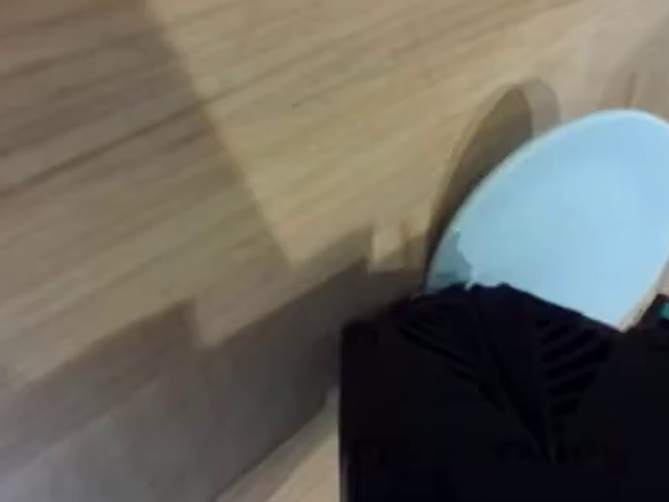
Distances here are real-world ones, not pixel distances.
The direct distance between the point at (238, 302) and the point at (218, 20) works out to 6cm.
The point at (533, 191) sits 19cm from the camera.
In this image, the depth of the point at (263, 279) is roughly 13cm.
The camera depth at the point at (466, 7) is 16cm.
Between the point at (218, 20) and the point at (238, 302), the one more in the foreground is the point at (218, 20).
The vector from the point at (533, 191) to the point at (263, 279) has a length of 10cm.
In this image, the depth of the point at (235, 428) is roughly 14cm.
